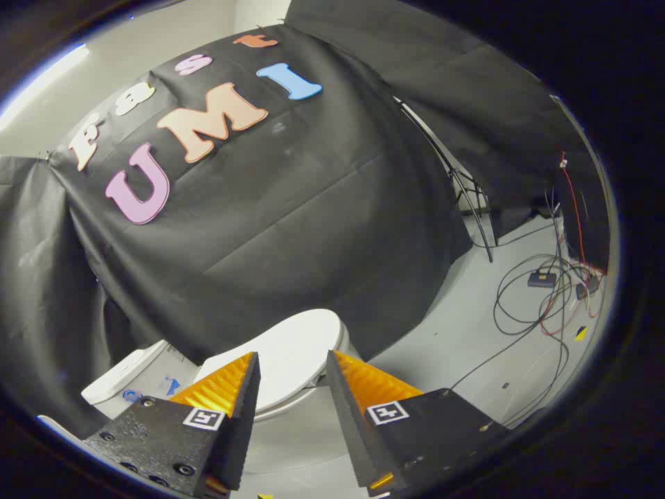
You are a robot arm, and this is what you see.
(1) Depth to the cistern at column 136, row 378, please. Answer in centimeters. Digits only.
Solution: 24.4
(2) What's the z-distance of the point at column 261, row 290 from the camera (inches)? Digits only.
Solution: 25.2
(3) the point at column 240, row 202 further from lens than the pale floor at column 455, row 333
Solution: yes
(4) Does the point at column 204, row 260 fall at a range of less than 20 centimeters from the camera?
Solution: no
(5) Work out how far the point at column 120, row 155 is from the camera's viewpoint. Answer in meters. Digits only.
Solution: 0.494
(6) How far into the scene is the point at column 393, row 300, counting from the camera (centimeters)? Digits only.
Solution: 70.7
